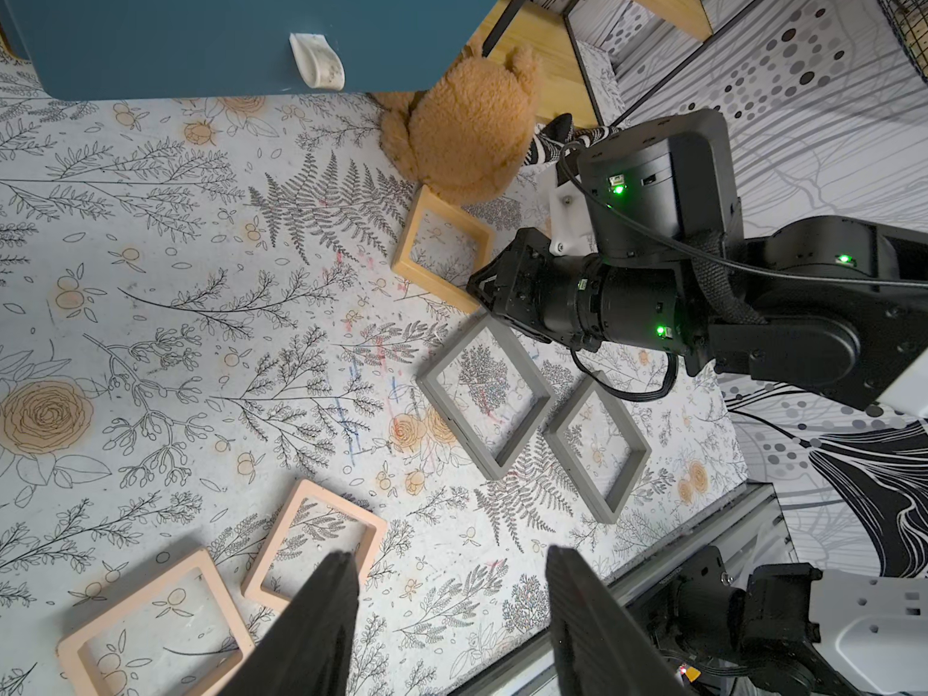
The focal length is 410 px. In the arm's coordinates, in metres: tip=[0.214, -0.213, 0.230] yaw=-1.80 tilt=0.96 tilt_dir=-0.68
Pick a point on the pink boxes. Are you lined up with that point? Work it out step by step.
Pink boxes: at (309, 492)
Spot straight below the gripper: (276, 523)
Offset right in the image ~ 0.017 m
Offset up in the image ~ 0.017 m
Image right, in the arm's axes = (cos(yaw), sin(yaw)) = (cos(-1.80), sin(-1.80)) = (-0.227, -0.974)
Image up, in the arm's axes = (-sin(yaw), cos(yaw)) = (0.974, -0.227)
Move = offset right * image right + offset up * image up = 0.017 * (-0.227, -0.974) + 0.017 * (0.974, -0.227) = (0.013, -0.020) m
New position = tip + move = (0.214, -0.213) + (0.013, -0.020) = (0.227, -0.233) m
Length of the move = sqrt(0.013**2 + (-0.020)**2) = 0.024 m
Lined up (within 0.02 m)? 0.024 >= 0.02, so no
